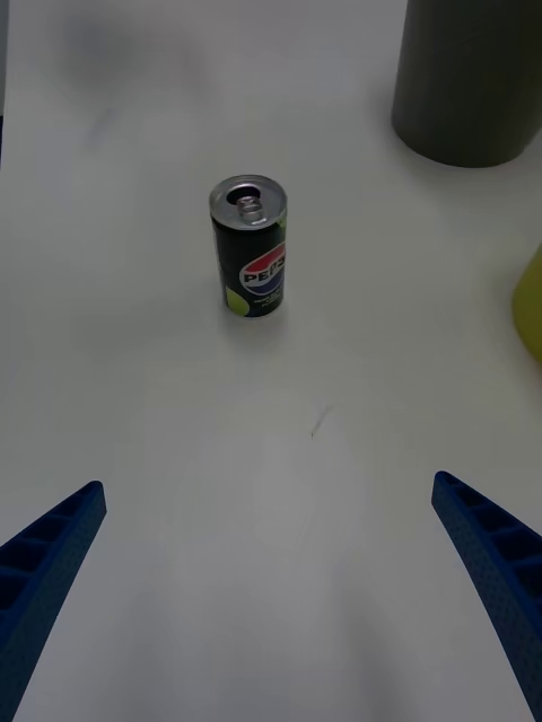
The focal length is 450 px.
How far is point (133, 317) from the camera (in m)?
0.362
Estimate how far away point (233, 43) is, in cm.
57.3
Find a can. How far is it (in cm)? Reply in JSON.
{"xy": [248, 223], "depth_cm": 28.2}
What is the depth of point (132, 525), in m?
0.282
